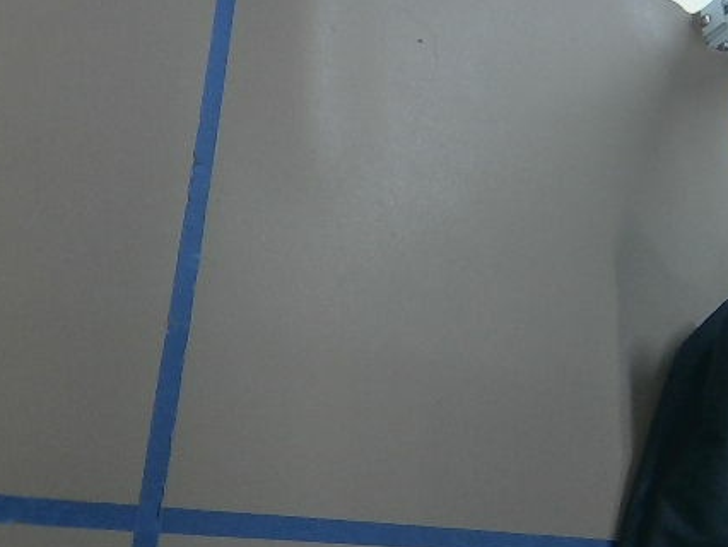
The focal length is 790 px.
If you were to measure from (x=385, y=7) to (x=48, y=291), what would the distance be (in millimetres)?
261

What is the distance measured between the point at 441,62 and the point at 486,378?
19.5 cm

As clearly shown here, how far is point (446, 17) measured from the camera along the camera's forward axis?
495 mm

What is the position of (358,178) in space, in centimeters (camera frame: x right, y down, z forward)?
(-0.3, -5.1, 42.6)

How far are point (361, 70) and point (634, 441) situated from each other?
10.23 inches

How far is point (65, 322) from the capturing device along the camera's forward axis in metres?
0.34

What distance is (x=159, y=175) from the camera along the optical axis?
378 millimetres

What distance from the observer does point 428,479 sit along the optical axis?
387 mm

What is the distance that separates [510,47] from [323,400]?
27.2 centimetres

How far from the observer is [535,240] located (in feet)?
1.53

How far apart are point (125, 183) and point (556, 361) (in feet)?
0.81

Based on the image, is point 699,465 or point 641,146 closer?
point 699,465

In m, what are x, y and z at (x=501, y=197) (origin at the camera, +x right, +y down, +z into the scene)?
(0.081, -0.045, 0.465)

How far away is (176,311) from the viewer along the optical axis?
36.1cm

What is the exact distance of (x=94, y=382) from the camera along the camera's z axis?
33.7 cm

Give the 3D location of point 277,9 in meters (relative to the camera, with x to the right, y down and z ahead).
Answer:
(-0.048, -0.148, 0.440)

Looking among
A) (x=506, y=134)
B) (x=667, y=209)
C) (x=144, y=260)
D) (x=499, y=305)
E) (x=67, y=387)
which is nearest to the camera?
(x=67, y=387)

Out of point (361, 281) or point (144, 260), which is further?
point (361, 281)

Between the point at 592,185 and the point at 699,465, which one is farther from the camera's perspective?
the point at 592,185

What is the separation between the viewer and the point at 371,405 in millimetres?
387

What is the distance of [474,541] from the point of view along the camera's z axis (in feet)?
1.27

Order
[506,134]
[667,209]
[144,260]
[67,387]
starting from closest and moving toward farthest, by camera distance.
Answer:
1. [67,387]
2. [144,260]
3. [506,134]
4. [667,209]

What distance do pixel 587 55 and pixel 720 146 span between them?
0.412 ft
